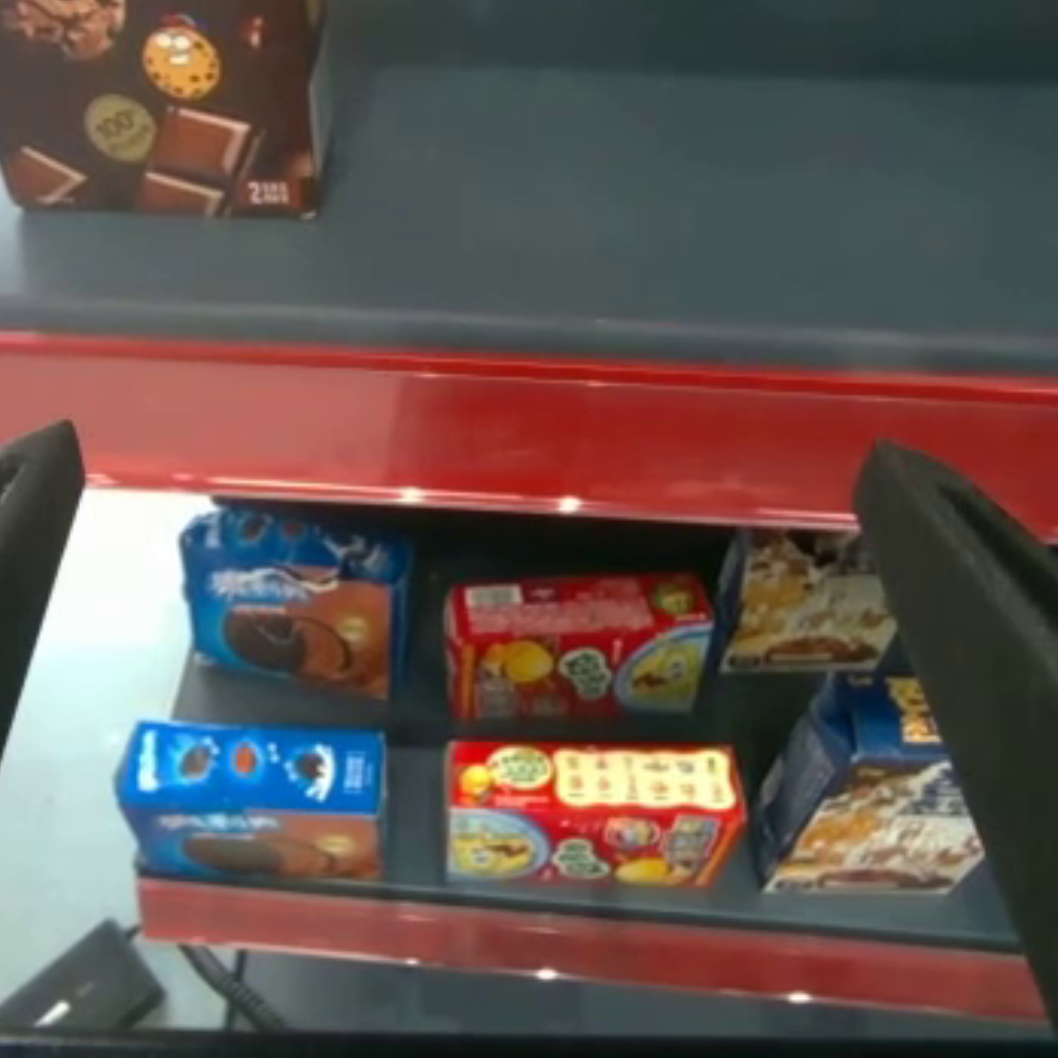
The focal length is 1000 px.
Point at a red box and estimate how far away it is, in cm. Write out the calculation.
Location: (576, 813)
Opposite edges: (450, 810), (741, 817)
Apparent size = sqrt((741 - 450)^2 + (817 - 810)^2) = 291 px
Actual size ≈ 14.4 cm
Depth = focal length * actual size / apparent size = 1000 * 14.4 / 291 = 49.5 cm
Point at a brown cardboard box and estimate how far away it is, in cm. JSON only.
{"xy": [135, 59], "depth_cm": 24.4}
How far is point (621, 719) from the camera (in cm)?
60.1
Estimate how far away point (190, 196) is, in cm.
27.1
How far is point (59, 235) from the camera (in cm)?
27.1
